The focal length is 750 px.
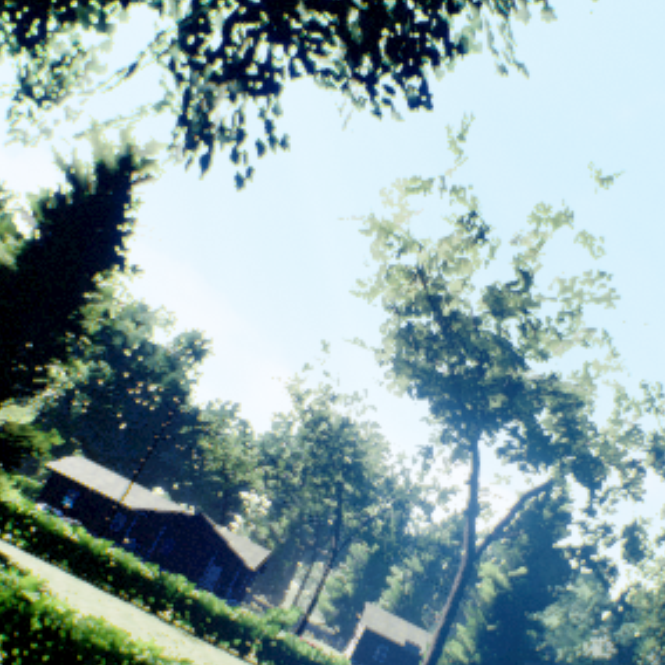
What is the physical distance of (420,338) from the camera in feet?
108

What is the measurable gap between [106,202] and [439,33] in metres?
31.1

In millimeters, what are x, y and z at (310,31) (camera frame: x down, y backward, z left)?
(-4157, -11450, 234)

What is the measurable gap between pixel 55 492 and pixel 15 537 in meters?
31.9

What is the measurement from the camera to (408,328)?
1300 inches

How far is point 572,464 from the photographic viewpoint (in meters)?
31.4

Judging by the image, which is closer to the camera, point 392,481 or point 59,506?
point 392,481

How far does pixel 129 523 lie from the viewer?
70186 mm

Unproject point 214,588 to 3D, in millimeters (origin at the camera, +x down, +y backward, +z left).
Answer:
(23885, -68051, 10760)

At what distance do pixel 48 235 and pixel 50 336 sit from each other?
186 inches

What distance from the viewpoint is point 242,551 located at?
70674 mm

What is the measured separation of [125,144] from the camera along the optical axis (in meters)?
39.5

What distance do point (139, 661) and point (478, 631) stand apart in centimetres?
2726

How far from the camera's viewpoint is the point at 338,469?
6064 centimetres

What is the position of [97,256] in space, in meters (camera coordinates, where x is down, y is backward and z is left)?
(-3.36, -38.75, 11.16)

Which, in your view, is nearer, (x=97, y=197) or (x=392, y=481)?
(x=97, y=197)

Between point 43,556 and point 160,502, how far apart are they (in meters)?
33.5

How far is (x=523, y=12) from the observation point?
1411 cm

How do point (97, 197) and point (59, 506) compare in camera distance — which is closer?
point (97, 197)

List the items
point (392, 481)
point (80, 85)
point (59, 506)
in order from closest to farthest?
point (80, 85), point (392, 481), point (59, 506)

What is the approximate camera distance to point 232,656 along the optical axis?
36.9m

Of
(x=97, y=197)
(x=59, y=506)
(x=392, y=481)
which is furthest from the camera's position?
(x=59, y=506)

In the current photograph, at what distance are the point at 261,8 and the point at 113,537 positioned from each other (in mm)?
65412
